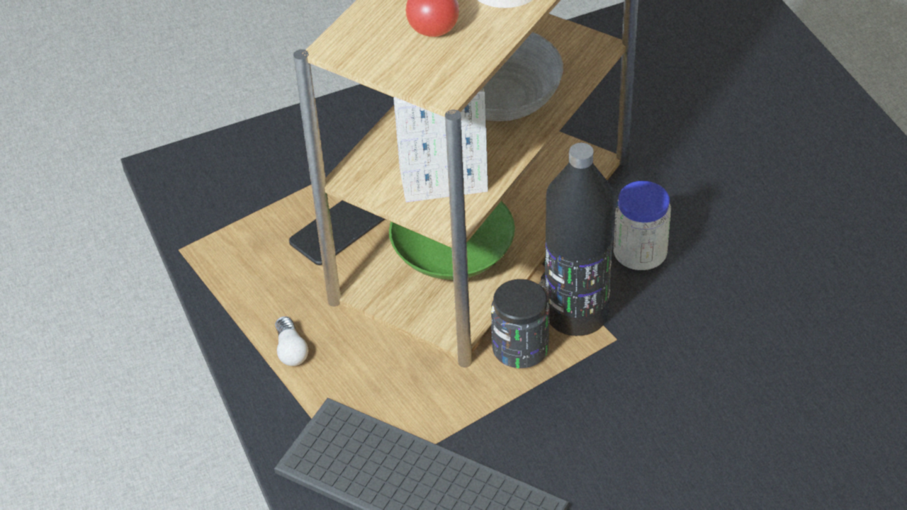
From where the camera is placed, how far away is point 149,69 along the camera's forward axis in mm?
3826

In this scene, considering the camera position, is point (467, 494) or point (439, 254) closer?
point (467, 494)

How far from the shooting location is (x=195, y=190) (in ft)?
8.237

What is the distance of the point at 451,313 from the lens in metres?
2.315

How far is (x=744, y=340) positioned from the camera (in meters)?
2.276

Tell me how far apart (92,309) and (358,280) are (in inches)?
44.88

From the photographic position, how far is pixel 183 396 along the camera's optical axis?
10.428 feet

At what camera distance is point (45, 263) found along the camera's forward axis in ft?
11.240

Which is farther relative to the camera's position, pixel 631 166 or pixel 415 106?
pixel 631 166

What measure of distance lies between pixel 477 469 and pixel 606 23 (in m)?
0.923

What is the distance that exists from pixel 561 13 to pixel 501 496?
79.42 inches

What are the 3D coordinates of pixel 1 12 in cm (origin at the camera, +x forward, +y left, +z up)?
(398.6, 108.1, 58.1)

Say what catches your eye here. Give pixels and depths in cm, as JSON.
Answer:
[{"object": "keyboard", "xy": [397, 469], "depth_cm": 213.1}, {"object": "bulb", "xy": [290, 343], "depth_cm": 224.7}]

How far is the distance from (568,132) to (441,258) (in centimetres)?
33.3

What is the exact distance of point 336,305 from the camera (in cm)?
234.3

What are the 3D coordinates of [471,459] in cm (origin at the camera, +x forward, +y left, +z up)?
(215.8, -2.3, -26.5)

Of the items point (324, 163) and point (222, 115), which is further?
point (222, 115)

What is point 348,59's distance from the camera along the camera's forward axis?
2.003 meters
